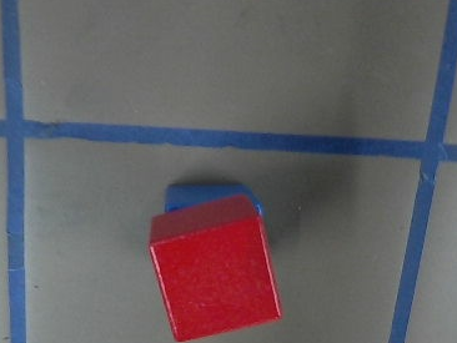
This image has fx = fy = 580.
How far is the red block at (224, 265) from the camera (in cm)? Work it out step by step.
Real size ~ 4.9 cm
Opposite edges: (159, 280), (269, 255)
Size in pixels = sqrt((269 - 159)**2 + (280 - 255)**2) = 113 px
Depth = focal length * real size / size in pixels = 580 * 4.9 / 113 = 25.2 cm
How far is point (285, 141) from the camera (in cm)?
32.7
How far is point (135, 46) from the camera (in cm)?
31.4
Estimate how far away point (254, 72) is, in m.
0.317
